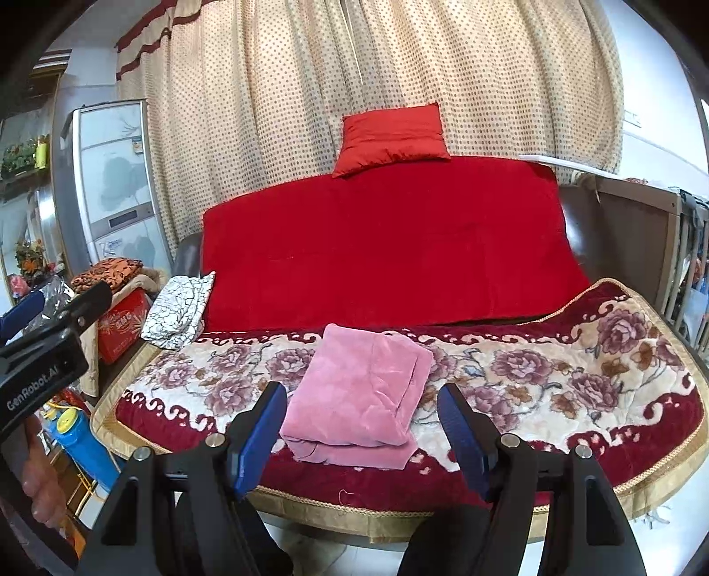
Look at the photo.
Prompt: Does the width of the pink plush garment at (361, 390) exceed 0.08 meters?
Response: yes

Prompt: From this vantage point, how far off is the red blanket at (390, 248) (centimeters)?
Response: 80 centimeters from the camera.

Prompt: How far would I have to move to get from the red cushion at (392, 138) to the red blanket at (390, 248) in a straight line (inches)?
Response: About 17 inches.

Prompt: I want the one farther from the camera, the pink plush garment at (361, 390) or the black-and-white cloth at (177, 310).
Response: The black-and-white cloth.

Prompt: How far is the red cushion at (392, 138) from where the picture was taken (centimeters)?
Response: The camera is 82 centimeters from the red cushion at (392, 138).

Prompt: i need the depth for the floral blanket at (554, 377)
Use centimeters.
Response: The floral blanket at (554, 377) sits about 44 centimeters away.

